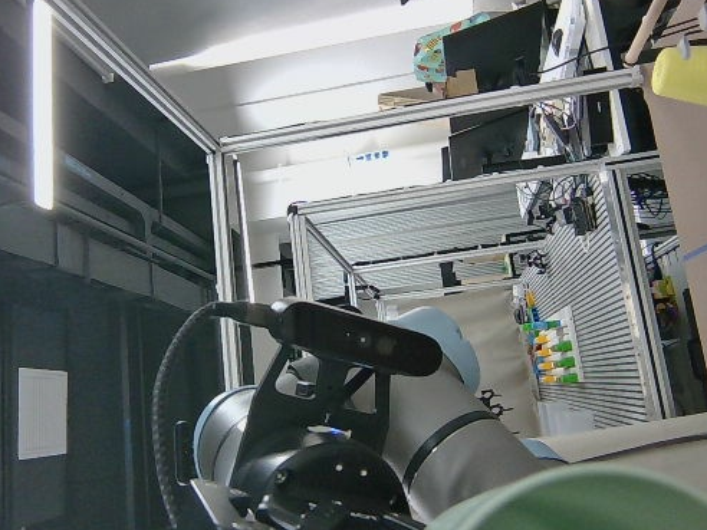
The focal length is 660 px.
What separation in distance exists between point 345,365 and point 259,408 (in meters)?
0.054

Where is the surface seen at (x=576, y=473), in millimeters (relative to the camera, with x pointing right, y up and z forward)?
(78, -72, 234)

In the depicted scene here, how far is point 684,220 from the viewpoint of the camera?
4.158 feet

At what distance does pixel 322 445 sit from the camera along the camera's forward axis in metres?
0.338

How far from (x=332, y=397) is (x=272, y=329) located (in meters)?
0.064

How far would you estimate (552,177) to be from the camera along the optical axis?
1941 millimetres

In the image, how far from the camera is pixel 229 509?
0.293 metres

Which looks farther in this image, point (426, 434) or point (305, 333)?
point (426, 434)

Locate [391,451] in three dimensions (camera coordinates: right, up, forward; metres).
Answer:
(0.027, -0.132, 0.472)

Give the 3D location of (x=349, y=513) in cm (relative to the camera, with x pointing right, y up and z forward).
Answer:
(-0.2, -10.9, 29.3)

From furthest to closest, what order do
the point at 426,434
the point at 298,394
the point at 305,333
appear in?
the point at 426,434 > the point at 298,394 > the point at 305,333

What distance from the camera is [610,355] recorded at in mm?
2094

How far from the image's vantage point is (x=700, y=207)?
3.895ft

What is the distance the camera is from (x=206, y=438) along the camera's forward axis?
46.6cm

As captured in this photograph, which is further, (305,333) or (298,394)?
(298,394)

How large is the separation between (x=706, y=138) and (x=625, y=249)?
2.445 ft

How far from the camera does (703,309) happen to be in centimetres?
124.6

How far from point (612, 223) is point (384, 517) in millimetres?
1743

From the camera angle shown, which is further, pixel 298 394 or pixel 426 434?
pixel 426 434

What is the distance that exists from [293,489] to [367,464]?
41mm

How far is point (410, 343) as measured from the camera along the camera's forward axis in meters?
0.375

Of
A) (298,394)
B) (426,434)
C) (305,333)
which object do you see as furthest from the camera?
(426,434)

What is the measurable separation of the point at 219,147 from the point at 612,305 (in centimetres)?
122.4
